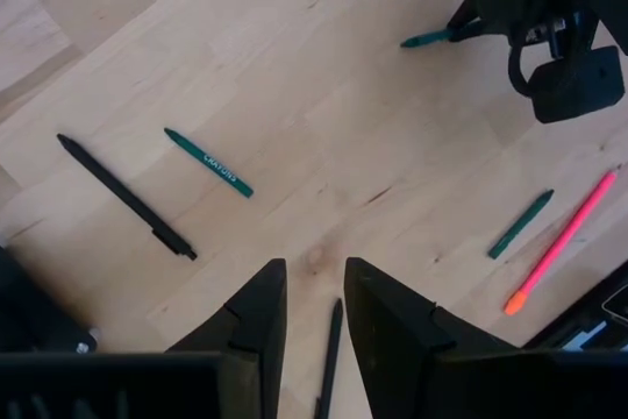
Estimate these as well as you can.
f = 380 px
After flipping this image so left swaps with right, is the green crayon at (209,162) on the left or right?
right
If you were aiming the camera, would you swing it left or right to put the green crayon dead centre?
left
